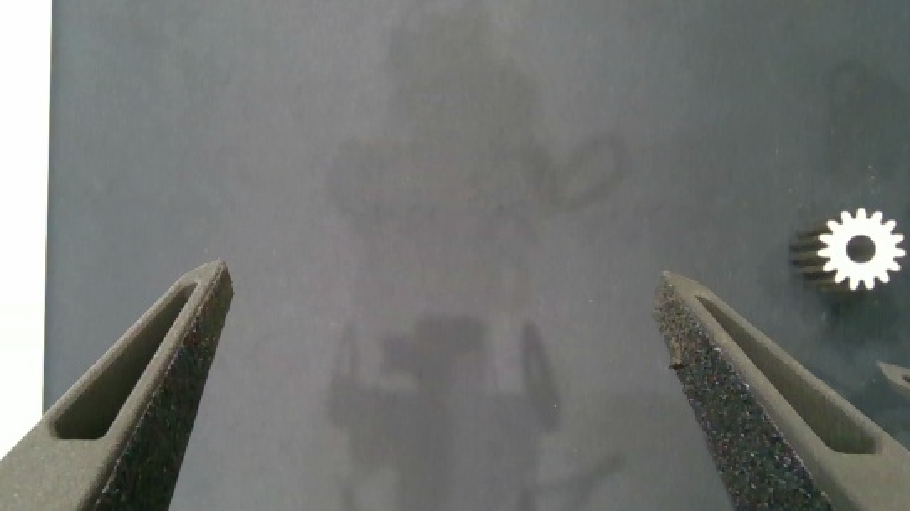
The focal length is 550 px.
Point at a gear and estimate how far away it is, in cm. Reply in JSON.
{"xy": [857, 252], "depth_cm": 29.5}
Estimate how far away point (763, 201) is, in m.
0.32
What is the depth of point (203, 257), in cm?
34.2
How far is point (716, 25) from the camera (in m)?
0.32
